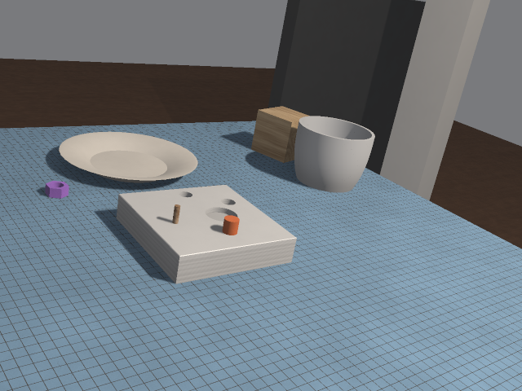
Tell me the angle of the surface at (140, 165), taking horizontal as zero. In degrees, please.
0
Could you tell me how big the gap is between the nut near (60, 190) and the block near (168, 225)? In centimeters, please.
6
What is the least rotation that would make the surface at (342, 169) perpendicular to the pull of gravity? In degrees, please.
83
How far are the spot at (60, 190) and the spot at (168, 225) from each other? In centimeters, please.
14
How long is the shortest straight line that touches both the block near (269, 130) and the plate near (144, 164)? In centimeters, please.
12
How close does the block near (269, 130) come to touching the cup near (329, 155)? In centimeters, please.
2
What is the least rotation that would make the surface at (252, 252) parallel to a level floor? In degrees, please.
90
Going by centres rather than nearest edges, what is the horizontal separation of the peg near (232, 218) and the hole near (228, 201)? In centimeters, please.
7
